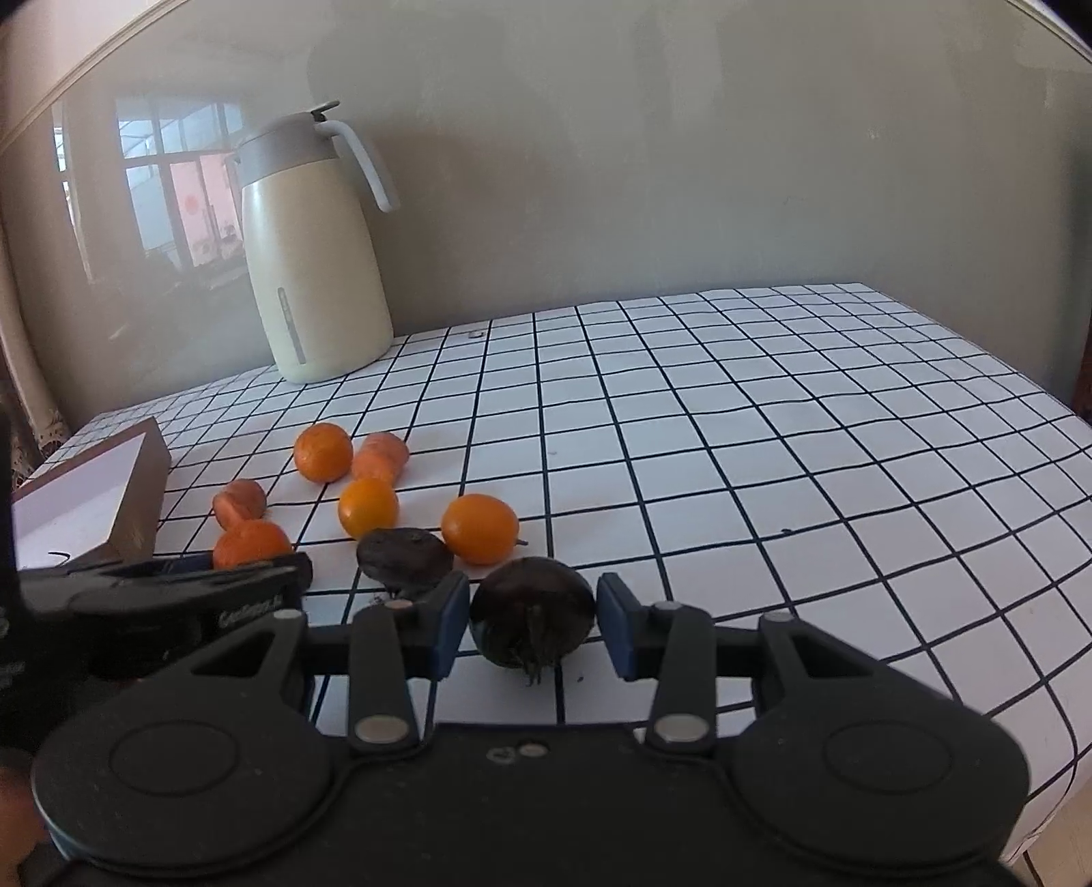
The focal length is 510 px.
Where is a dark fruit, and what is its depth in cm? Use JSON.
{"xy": [532, 611], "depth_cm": 12.8}
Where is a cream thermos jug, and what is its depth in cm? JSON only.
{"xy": [312, 266], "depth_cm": 40.9}
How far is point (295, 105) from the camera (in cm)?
41.7
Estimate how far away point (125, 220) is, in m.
0.46
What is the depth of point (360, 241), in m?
0.43
